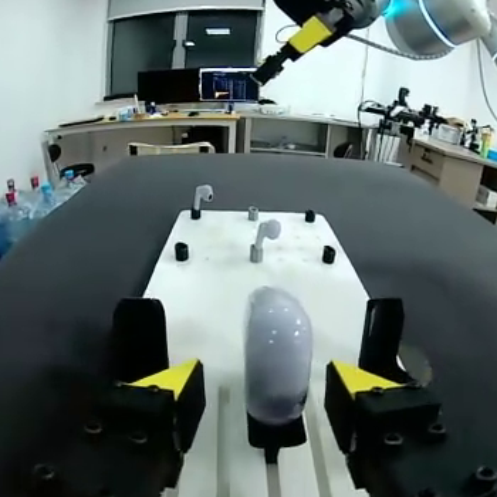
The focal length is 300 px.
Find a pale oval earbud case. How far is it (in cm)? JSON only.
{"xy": [277, 351], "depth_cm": 9.1}
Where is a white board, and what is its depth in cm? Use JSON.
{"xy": [223, 288], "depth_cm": 20.7}
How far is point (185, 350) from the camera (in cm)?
15.4
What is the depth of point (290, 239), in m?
0.28
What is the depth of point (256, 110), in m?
2.23
